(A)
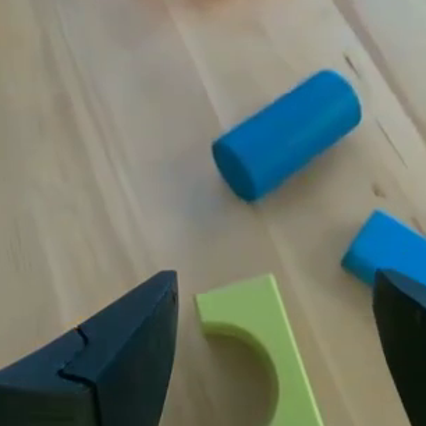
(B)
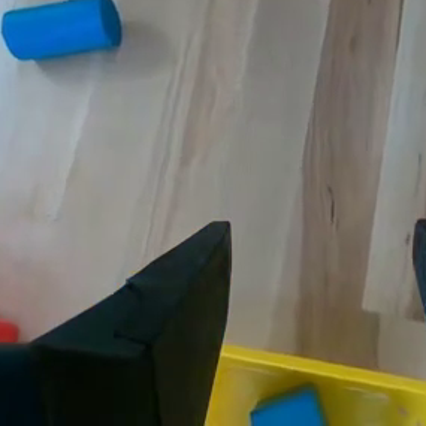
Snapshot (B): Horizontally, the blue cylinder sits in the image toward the left.
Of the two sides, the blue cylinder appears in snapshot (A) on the right.
